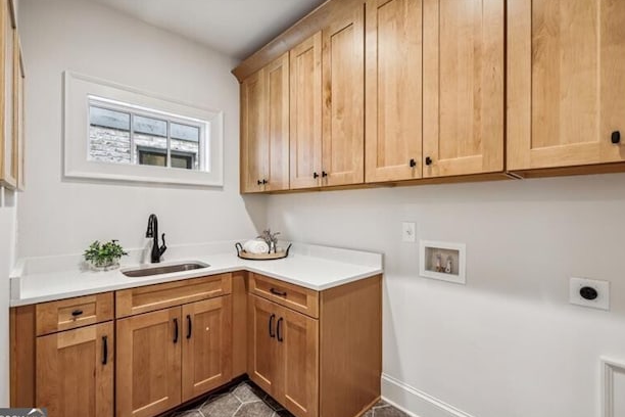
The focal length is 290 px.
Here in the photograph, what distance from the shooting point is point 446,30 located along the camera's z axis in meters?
1.31

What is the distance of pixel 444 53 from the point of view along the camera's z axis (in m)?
1.32

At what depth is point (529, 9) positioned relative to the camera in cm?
109

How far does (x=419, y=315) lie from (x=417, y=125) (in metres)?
1.09

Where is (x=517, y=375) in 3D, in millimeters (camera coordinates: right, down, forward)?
(969, 792, 1387)

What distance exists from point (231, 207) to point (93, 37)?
59.1 inches

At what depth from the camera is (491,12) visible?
1.17 meters

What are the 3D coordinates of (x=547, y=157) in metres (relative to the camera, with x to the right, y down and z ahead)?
(0.84, -0.18, 1.05)

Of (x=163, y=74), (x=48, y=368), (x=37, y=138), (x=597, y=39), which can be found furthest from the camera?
(x=163, y=74)

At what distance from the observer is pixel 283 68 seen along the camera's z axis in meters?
2.15

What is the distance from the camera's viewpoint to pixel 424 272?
5.62 ft

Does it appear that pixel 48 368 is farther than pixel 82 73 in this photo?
No

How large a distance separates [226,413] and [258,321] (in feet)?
1.78

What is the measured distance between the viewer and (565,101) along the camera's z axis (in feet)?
3.37

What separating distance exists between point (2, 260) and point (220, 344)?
1.23 meters

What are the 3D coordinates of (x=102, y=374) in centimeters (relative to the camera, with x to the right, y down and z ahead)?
(-108, 85, 149)

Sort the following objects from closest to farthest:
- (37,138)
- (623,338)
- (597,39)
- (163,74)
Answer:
(597,39), (623,338), (37,138), (163,74)

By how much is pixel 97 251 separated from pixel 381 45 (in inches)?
81.3

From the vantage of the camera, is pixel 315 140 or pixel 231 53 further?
pixel 231 53

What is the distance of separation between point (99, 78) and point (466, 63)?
7.19 ft

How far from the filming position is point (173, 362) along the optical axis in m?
1.73

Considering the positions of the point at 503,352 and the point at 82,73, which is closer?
the point at 503,352

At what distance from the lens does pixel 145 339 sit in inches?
64.3
